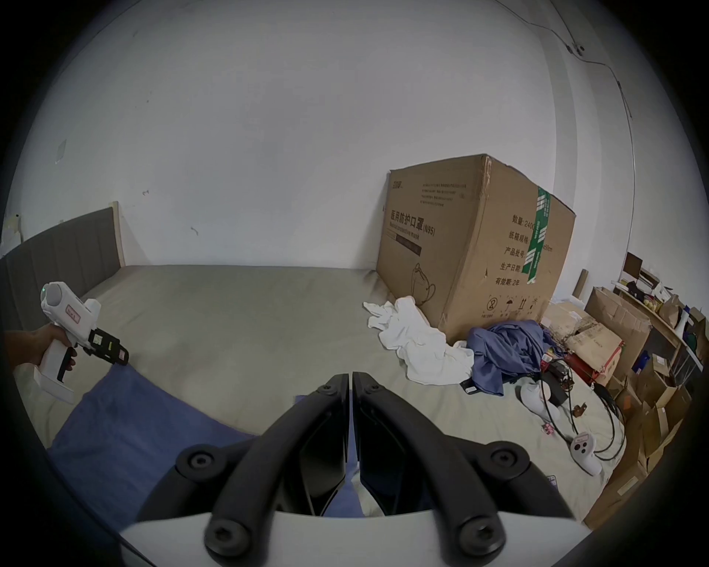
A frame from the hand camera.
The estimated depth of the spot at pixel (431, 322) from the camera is 0.55 metres.
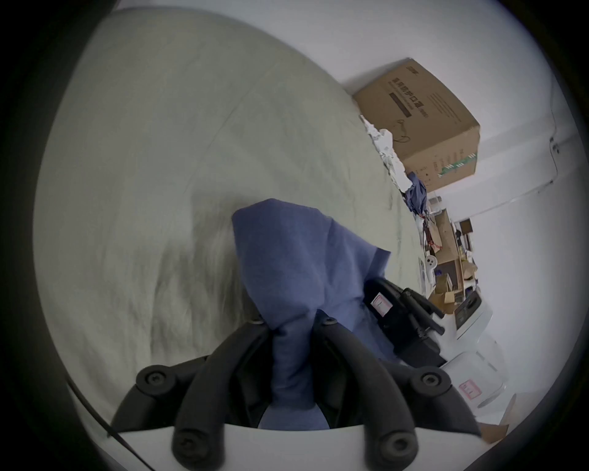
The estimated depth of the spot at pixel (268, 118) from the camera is 0.21 metres.
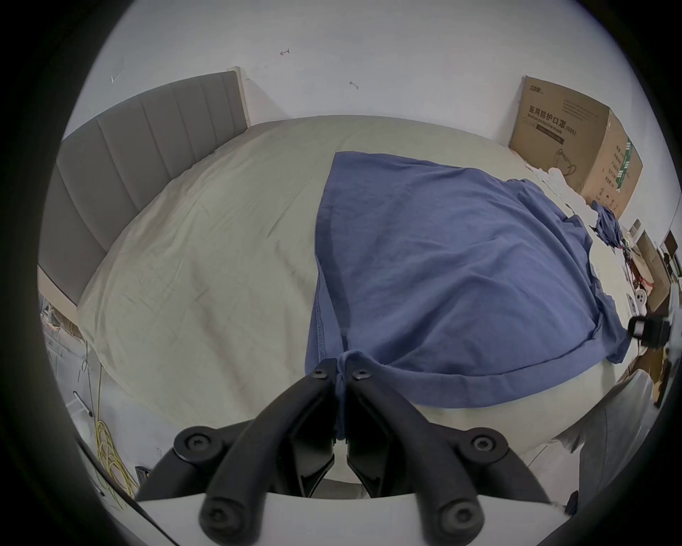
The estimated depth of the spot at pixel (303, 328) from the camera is 0.18 metres.
